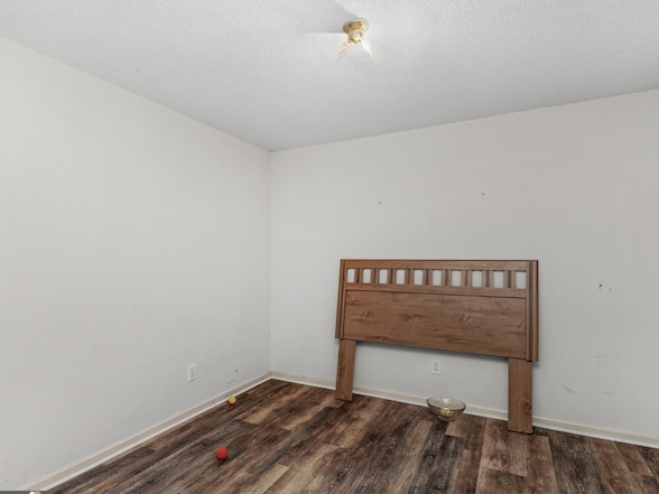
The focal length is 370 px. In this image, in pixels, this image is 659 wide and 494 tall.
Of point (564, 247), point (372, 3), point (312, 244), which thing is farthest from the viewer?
point (312, 244)

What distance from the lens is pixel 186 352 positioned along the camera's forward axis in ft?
9.25

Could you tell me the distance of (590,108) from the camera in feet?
8.54

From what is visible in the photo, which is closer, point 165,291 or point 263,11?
point 263,11

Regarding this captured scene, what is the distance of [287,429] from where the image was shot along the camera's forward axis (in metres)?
2.63

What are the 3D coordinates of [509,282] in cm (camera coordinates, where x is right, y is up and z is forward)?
(134, -27, 276)

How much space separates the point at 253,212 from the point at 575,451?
3.07 meters

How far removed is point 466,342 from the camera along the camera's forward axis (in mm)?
2812

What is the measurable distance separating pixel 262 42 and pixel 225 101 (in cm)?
81

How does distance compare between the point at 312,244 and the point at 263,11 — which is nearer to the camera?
the point at 263,11

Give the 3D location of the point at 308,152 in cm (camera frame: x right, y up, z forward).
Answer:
(-21, 93, 365)

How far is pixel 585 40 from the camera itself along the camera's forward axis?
1869mm

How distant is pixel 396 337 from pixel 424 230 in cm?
93

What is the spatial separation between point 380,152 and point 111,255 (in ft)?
7.44

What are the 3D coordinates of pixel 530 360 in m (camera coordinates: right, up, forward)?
(1.42, -0.80, 2.61)

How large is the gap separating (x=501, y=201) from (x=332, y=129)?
149cm

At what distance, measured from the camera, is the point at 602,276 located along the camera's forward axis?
256 centimetres

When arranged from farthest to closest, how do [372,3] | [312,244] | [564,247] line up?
[312,244] → [564,247] → [372,3]

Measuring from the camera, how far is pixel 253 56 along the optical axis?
6.63ft

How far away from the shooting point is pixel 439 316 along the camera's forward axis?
292cm

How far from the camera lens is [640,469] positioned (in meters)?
2.14

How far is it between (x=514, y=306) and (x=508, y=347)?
304mm

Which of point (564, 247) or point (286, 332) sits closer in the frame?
point (564, 247)
